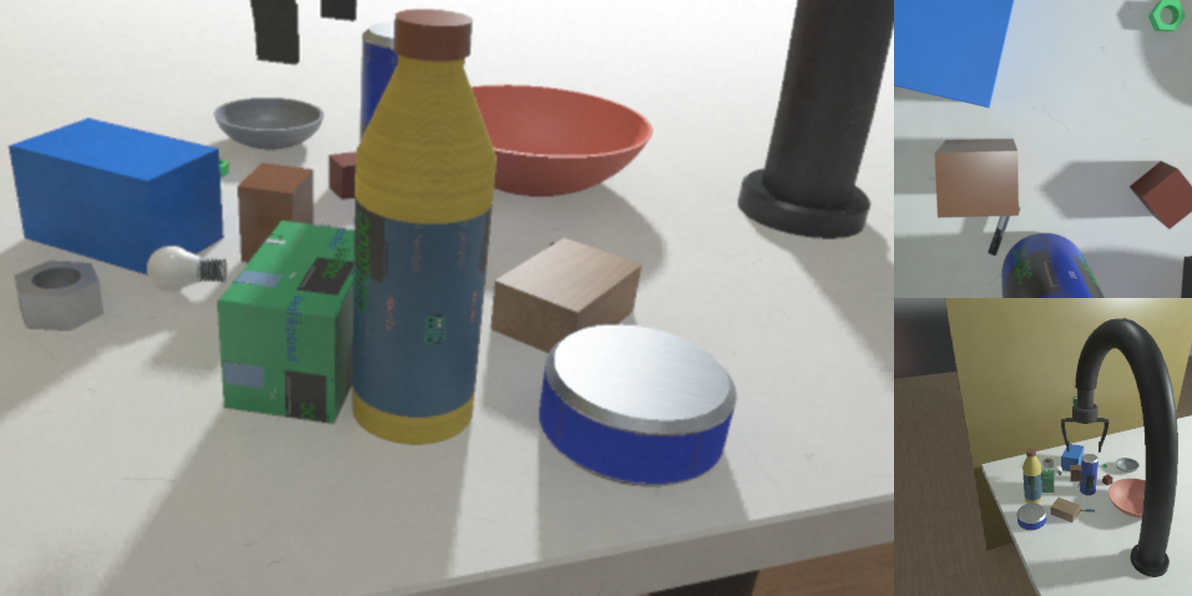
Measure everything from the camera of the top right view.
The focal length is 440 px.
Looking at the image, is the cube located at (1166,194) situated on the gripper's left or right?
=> Right.
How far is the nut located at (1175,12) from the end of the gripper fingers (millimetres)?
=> I estimate 186 millimetres.
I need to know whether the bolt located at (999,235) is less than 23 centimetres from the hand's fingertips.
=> yes
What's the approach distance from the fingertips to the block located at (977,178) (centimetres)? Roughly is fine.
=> Approx. 8 centimetres.
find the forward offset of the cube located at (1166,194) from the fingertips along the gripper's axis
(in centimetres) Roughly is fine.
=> About 10 centimetres.
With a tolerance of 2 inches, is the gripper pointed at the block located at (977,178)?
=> yes
